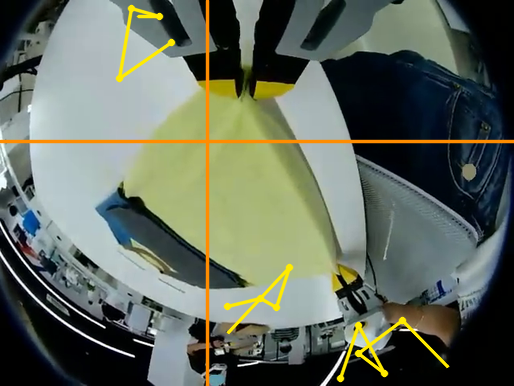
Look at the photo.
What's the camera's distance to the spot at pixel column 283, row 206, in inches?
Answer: around 7.3 in
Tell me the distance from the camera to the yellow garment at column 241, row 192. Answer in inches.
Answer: around 7.1 in
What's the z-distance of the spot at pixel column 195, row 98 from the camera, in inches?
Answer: around 5.0 in
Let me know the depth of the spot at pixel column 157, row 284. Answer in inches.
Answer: around 18.8 in
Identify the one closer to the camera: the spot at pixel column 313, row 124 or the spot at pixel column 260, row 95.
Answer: the spot at pixel column 260, row 95
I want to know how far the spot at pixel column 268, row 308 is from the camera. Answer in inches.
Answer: around 20.1 in
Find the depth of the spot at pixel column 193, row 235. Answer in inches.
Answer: around 9.4 in
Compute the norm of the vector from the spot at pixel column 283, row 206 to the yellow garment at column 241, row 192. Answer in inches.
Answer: around 2.0 in
